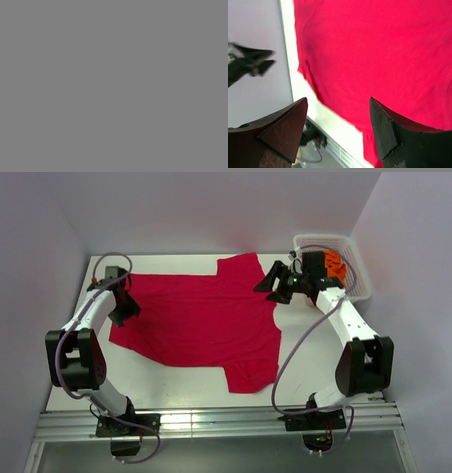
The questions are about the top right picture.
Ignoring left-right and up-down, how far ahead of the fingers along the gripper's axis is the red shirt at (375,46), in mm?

192 millimetres

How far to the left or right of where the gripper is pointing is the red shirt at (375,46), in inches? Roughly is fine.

3 inches to the right

